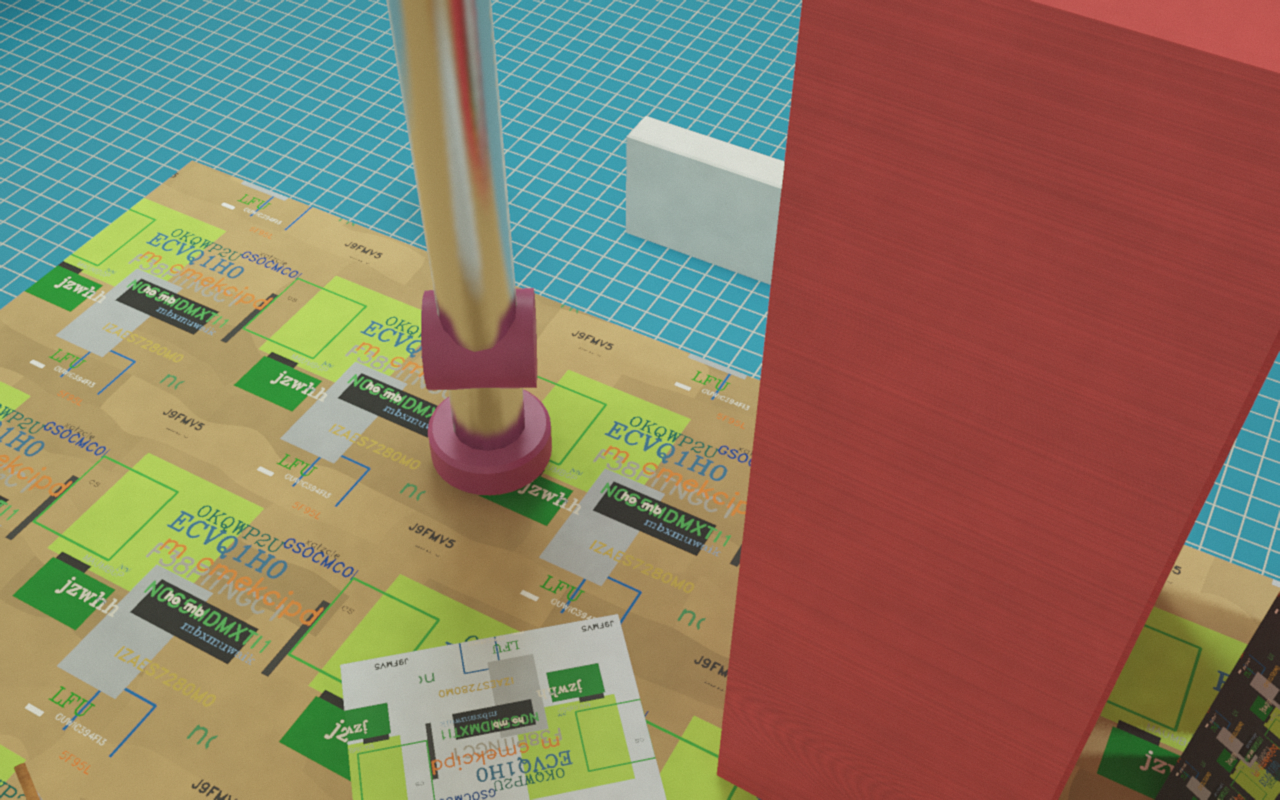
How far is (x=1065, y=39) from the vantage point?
0.475 meters

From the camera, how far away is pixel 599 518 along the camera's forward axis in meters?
1.113

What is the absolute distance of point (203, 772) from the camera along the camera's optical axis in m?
0.954

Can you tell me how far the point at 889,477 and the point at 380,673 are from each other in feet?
1.615

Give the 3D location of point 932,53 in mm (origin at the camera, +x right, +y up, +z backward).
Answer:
(108, 128, -506)

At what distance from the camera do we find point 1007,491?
630mm

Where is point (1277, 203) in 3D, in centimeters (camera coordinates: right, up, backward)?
(22.0, 6.8, -47.3)

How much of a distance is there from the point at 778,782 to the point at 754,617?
17.1 centimetres

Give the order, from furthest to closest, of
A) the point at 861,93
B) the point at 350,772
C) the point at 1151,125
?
the point at 350,772 → the point at 861,93 → the point at 1151,125

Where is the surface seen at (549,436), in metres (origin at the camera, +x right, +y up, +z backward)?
(-0.075, -0.030, -1.133)

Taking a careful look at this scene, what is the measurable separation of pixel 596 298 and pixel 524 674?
1717 millimetres

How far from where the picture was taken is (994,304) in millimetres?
565

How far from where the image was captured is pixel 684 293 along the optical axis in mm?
2694

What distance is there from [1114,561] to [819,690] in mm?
246

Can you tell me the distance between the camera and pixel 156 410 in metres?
1.188

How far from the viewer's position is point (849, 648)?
77.6 centimetres

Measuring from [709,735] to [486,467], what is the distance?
0.282m

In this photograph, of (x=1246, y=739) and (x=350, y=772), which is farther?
(x=350, y=772)

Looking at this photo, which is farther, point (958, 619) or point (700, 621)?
point (700, 621)

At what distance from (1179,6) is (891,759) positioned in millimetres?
500

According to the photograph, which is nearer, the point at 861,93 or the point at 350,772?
the point at 861,93

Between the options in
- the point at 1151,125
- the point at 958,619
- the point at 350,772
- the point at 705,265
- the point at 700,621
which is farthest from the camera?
the point at 705,265

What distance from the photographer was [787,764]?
2.939 feet
